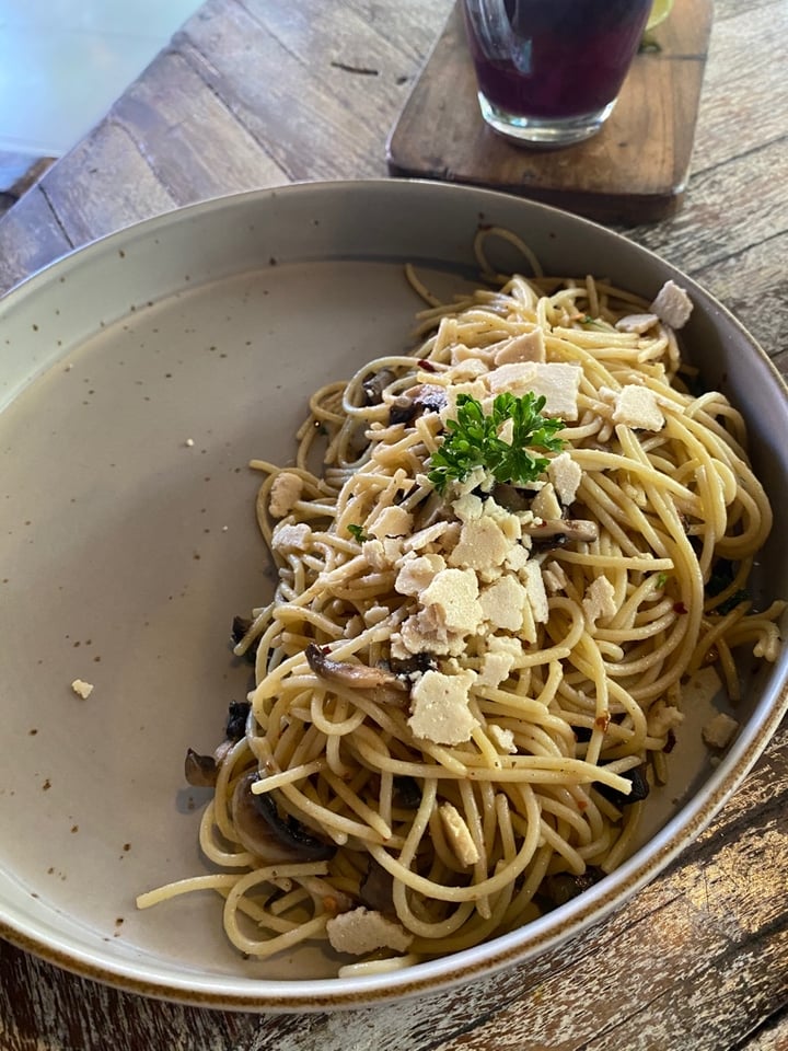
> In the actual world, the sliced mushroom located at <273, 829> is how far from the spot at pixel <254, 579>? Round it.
9 cm
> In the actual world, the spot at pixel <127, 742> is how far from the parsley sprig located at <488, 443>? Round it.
14 cm
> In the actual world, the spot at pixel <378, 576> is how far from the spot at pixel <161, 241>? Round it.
19 cm
